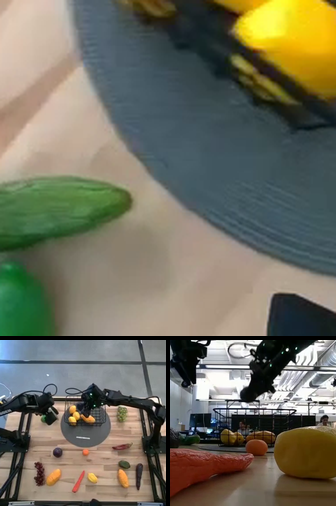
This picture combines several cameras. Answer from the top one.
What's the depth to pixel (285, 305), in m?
Roughly 0.105 meters.

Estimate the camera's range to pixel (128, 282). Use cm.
I'd estimate 31.7 centimeters.

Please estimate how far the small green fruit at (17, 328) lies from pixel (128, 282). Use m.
roughly 0.069 meters

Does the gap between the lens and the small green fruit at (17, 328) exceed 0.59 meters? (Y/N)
N

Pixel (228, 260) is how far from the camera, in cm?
I'd estimate 31.7 centimeters.

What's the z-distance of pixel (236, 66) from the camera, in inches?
12.3 inches from the camera.

